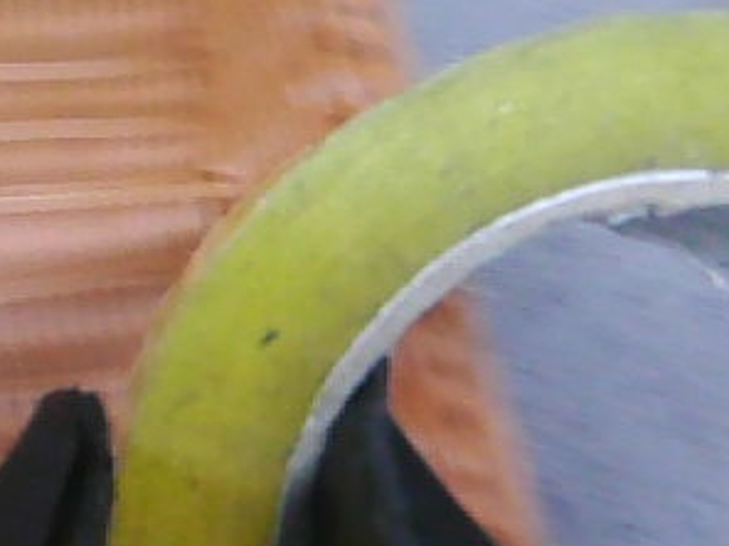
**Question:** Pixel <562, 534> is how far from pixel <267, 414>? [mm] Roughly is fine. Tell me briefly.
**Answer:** About 223 mm apart.

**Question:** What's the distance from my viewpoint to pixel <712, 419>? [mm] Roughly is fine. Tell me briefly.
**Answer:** 339 mm from the camera.

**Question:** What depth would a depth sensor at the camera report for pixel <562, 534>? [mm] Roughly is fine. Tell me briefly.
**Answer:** Pixel <562, 534> sits about 318 mm away.

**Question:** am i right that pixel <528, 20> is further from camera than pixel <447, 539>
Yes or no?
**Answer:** Yes

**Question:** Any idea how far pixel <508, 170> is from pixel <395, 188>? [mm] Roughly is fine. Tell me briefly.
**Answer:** About 10 mm.

